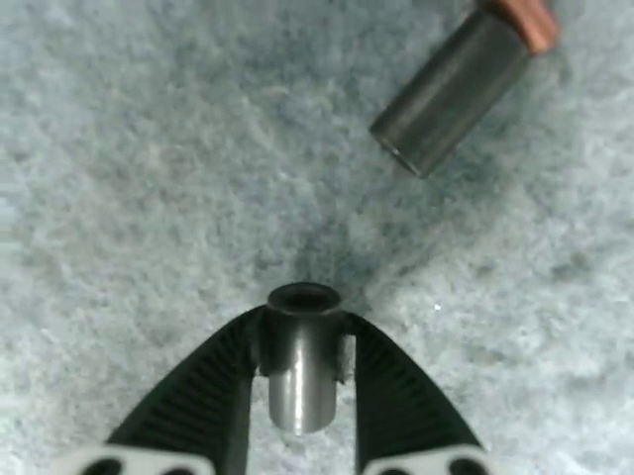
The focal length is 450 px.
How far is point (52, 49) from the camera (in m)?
0.102
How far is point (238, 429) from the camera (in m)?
0.090
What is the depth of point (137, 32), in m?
0.102
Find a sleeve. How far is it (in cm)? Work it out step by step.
Pixel: (299, 387)
Opposite edges: (292, 432), (305, 282)
Size in pixels = √((305 - 292)² + (432 - 282)²) = 151 px
Real size ≈ 3.7 cm
Distance from the camera = focal length × real size / size in pixels = 450 × 3.7 / 151 = 11.0 cm
